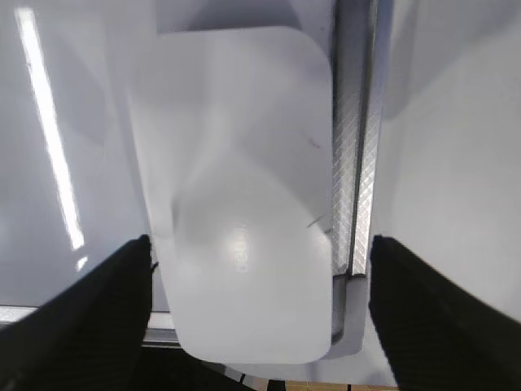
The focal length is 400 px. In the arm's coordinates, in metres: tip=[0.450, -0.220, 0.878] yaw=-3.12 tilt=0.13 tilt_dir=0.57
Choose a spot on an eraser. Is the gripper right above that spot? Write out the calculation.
Eraser: pixel (241, 196)
Spot straight below the gripper: (261, 239)
Offset right in the image ≈ -0.008 m
Offset up in the image ≈ 0.015 m
Image right, in the arm's axes = (cos(yaw), sin(yaw)) = (cos(-3.12), sin(-3.12)) = (-1.000, -0.022)
Image up, in the arm's axes = (-sin(yaw), cos(yaw)) = (0.022, -1.000)
Move = offset right × image right + offset up × image up = -0.008 × (-1.000, -0.022) + 0.015 × (0.022, -1.000) = (0.008, -0.015) m
Target = tip + move = (0.450, -0.220) + (0.008, -0.015) = (0.458, -0.235) m
Length of the move = √(0.008² + (-0.015)²) = 0.017 m
Lined up (within 0.02 m)? 0.017 < 0.02, so yes
